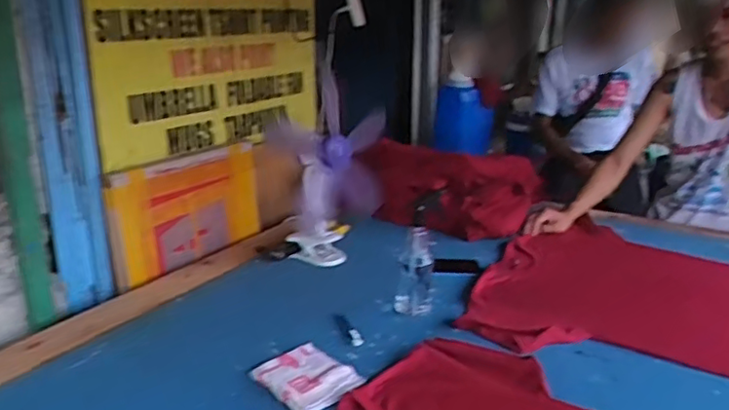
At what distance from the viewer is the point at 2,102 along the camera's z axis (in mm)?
1154

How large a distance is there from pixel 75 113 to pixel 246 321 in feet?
1.866

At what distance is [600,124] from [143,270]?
1860 millimetres

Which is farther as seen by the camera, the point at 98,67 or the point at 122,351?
the point at 98,67

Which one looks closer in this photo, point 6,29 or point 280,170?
point 6,29

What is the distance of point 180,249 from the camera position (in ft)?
5.024

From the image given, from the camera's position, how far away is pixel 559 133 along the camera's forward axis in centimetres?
264.8

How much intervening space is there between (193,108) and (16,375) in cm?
73.9

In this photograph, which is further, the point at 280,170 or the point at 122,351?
the point at 280,170

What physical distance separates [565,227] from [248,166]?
0.870 metres

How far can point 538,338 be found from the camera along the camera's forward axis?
1.167 m

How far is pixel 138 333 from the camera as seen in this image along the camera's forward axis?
1.184m

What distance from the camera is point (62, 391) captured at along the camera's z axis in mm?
1015

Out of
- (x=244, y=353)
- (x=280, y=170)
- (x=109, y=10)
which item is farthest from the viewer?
(x=280, y=170)

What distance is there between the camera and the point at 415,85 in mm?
2918

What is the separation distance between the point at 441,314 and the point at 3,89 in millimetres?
932

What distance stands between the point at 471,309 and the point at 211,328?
1.702ft

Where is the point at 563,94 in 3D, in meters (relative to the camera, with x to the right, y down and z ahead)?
(0.822, -0.454, 2.569)

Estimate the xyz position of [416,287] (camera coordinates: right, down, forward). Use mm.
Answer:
(105, 167, 1260)

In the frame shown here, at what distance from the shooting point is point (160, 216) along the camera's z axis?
1.465m

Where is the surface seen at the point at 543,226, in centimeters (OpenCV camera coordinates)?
(48.1, 5.8, 167.8)

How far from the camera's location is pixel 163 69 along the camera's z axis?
1449mm

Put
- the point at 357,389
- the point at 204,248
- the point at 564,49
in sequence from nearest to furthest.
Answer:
the point at 357,389 < the point at 204,248 < the point at 564,49
